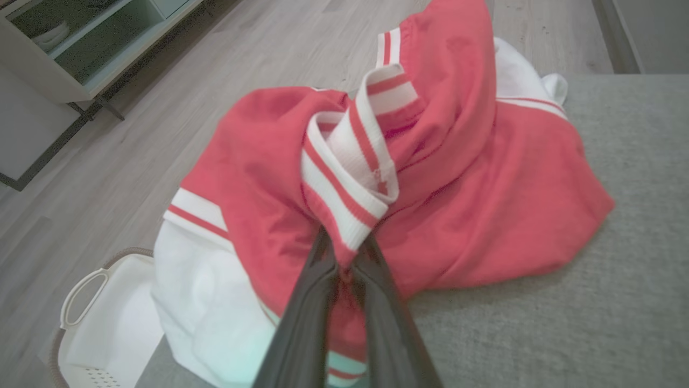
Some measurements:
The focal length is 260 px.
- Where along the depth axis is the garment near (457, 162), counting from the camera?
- 101 mm.
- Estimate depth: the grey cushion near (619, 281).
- 90 mm.
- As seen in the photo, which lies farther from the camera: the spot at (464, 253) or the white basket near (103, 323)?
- The white basket near (103, 323).
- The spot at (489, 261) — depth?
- 97 mm.
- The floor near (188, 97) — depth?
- 1123 mm.
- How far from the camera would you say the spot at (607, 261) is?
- 94 mm.
